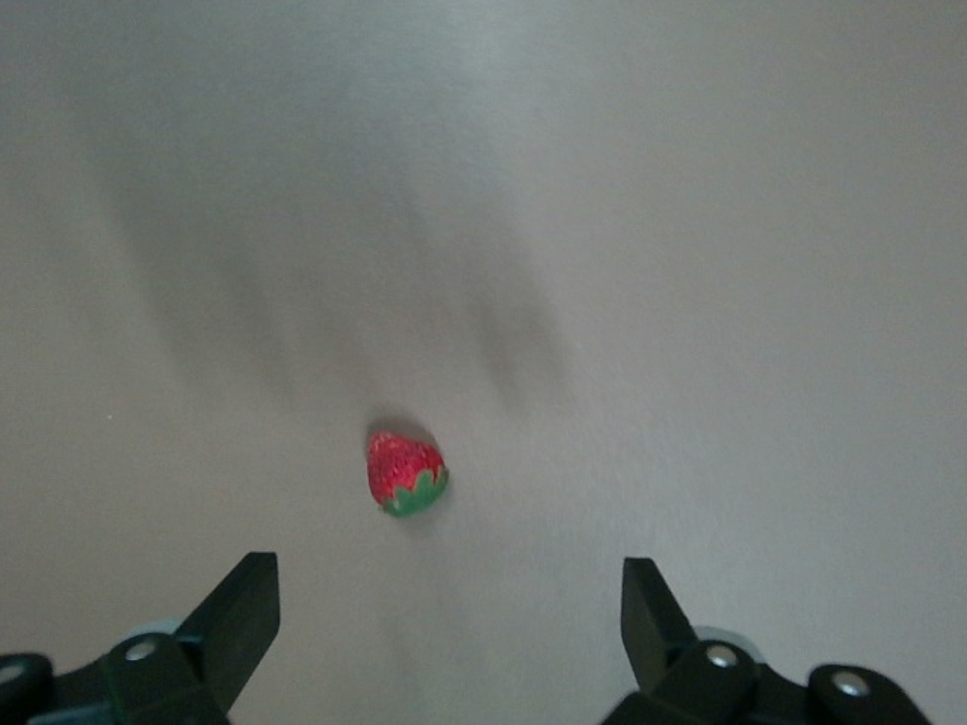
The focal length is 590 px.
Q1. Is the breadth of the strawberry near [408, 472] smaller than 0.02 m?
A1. No.

